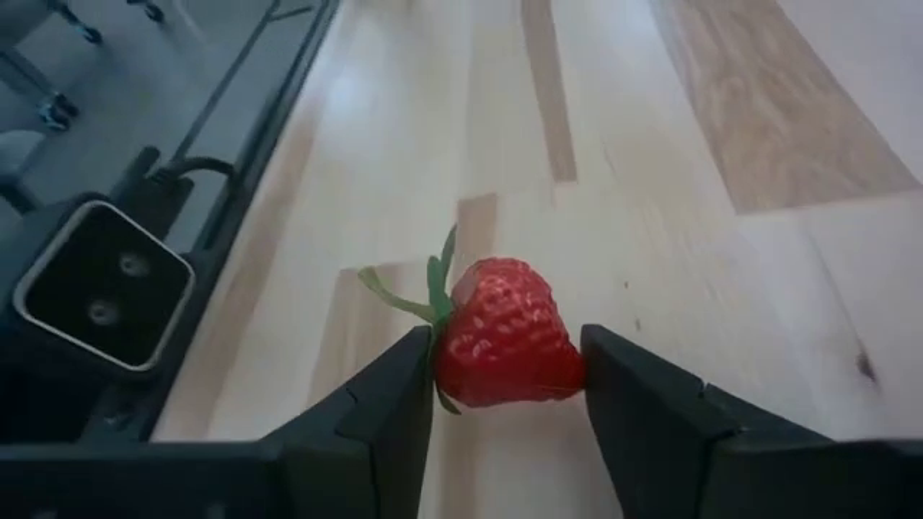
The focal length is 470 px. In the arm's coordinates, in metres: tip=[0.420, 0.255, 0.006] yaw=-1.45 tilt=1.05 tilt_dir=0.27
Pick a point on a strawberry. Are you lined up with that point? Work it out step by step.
Strawberry: at (504, 335)
Going straight down, the gripper lands at: (508, 342)
Error right in the picture ≈ 0.002 m
Error up in the picture ≈ -0.004 m
Picture right, in the arm's axes = (cos(yaw), sin(yaw)) = (cos(-1.45), sin(-1.45)) = (0.121, -0.993)
Picture up, in the arm's axes = (-sin(yaw), cos(yaw)) = (0.993, 0.121)
Move = error right · picture right + error up · picture up = 0.002 · (0.121, -0.993) + (-0.004) · (0.993, 0.121) = (-0.004, -0.002) m
Goal = tip + move = (0.420, 0.255) + (-0.004, -0.002) = (0.416, 0.253) m
Distance to move = √((-0.004)² + (-0.002)²) = 0.004 m
Lined up (within 0.02 m)? 0.004 < 0.02, so yes
